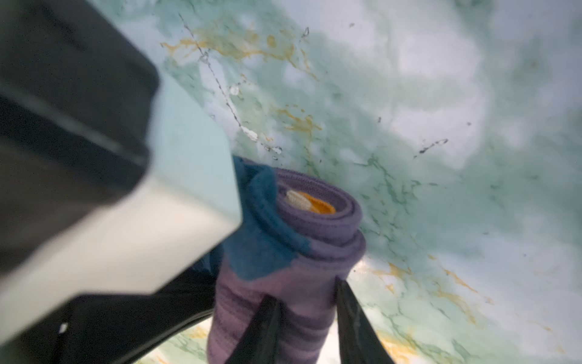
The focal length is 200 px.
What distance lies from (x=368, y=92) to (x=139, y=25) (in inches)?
5.04

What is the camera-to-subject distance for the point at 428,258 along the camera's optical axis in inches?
4.09

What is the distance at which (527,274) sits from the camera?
0.312ft

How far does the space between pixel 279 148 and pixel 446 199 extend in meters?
0.085

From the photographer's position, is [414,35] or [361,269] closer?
[414,35]

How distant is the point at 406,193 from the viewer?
0.326 feet

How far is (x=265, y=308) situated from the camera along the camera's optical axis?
0.078 meters

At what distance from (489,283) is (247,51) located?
161 mm

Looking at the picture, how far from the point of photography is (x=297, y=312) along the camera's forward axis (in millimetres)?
87

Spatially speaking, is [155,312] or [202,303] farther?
[202,303]

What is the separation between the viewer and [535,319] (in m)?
0.099

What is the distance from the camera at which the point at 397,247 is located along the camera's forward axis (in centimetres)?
10.6

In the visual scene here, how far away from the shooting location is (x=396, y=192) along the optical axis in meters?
0.100

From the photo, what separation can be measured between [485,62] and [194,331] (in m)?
0.234

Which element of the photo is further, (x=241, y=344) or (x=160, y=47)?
(x=160, y=47)

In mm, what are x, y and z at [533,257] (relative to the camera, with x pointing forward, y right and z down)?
(93, 104, 35)

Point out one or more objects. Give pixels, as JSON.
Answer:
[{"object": "socks", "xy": [289, 252]}]

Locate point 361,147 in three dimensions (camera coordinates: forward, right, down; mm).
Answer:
(99, 26, -13)
